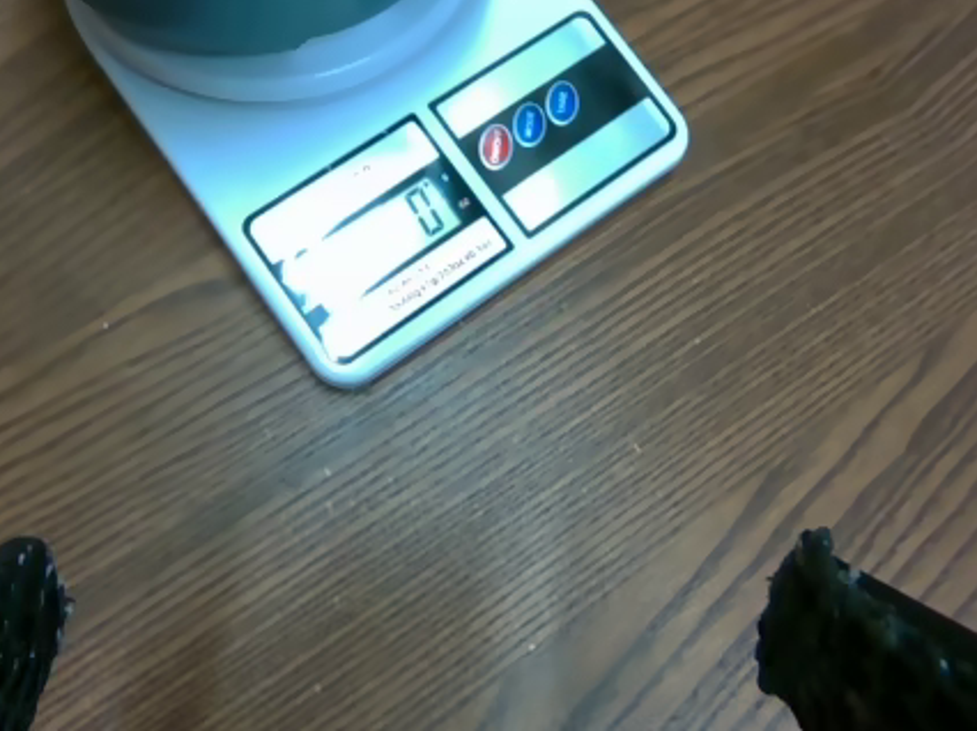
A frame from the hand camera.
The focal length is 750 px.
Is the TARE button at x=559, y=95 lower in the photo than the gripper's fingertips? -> No.
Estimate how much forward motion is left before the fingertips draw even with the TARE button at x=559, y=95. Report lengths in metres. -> 0.19 m.
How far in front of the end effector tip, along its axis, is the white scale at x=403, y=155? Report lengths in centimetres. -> 17 cm.
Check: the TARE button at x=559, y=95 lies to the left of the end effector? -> No.
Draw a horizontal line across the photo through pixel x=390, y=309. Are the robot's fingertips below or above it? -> Below.
